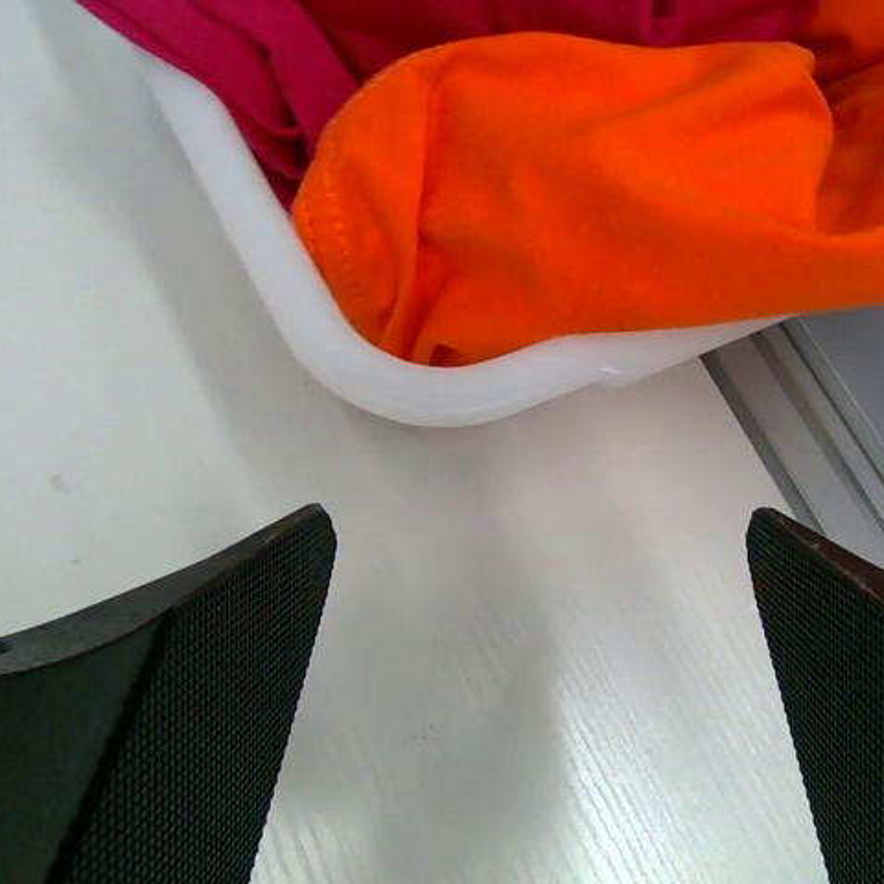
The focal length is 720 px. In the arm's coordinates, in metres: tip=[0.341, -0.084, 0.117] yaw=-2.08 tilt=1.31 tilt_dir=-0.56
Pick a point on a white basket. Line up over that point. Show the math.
White basket: pixel (376, 382)
Going straight down, the gripper lands at: (487, 621)
Gap right in the picture ≈ -0.035 m
Gap up in the picture ≈ 0.030 m
Picture right, in the arm's axes = (cos(yaw), sin(yaw)) = (cos(-2.08), sin(-2.08)) = (-0.487, -0.873)
Picture up, in the arm's axes = (-sin(yaw), cos(yaw)) = (0.873, -0.487)
Move = gap right × picture right + gap up × picture up = -0.035 × (-0.487, -0.873) + 0.030 × (0.873, -0.487) = (0.043, 0.016) m
Goal = tip + move = (0.341, -0.084) + (0.043, 0.016) = (0.384, -0.068) m
Distance to move = √(0.043² + 0.016²) = 0.046 m
Lined up before the move (within 0.02 m)? 0.046 ≥ 0.02, so no
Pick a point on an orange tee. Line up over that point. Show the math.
Orange tee: pixel (516, 192)
Going straight down, the gripper lands at: (487, 621)
Gap right in the picture ≈ -0.008 m (measured parallel to the ground, though from here the point appears right of the landing spot)
Gap up in the picture ≈ 0.074 m
Picture right, in the arm's axes = (cos(yaw), sin(yaw)) = (cos(-2.08), sin(-2.08)) = (-0.487, -0.873)
Picture up, in the arm's axes = (-sin(yaw), cos(yaw)) = (0.873, -0.487)
Move = gap right × picture right + gap up × picture up = -0.008 × (-0.487, -0.873) + 0.074 × (0.873, -0.487) = (0.068, -0.029) m
Goal = tip + move = (0.341, -0.084) + (0.068, -0.029) = (0.409, -0.113) m
Distance to move = √(0.068² + (-0.029)²) = 0.074 m
Lined up before the move (within 0.02 m)? 0.074 ≥ 0.02, so no
